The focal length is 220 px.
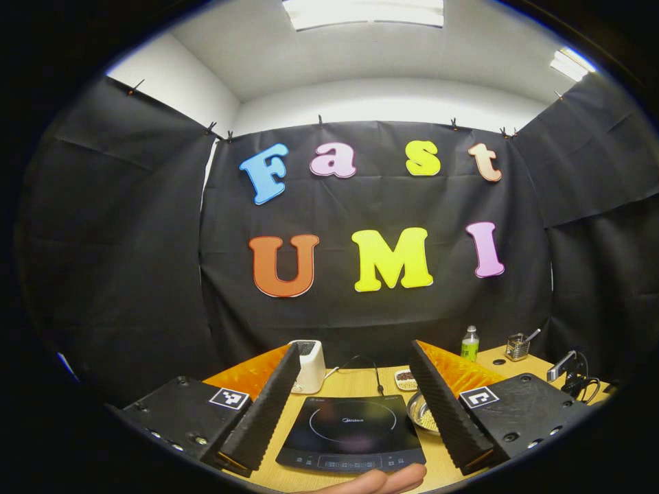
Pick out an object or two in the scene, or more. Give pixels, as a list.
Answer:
- pot (420, 410)

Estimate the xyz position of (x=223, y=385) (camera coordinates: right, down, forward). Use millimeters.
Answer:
(-55, 75, 77)

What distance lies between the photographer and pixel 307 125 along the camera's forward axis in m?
0.99

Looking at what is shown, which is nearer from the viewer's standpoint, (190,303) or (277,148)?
(190,303)

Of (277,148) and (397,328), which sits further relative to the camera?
(277,148)

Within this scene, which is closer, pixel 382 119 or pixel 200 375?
pixel 200 375

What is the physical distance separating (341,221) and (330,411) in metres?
0.77

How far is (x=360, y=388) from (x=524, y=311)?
79.4 centimetres

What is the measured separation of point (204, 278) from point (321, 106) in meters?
1.62

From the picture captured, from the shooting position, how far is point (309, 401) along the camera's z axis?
0.46 meters

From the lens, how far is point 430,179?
2.942 feet

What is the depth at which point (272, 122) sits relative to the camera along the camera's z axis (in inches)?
59.65

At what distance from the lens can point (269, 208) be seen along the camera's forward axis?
3.120 ft

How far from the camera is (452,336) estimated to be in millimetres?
763

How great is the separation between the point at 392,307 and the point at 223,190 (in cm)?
99.3

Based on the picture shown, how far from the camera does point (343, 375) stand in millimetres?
640

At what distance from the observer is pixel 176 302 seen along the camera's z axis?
0.72m

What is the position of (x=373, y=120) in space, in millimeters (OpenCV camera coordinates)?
(213, -777, 983)
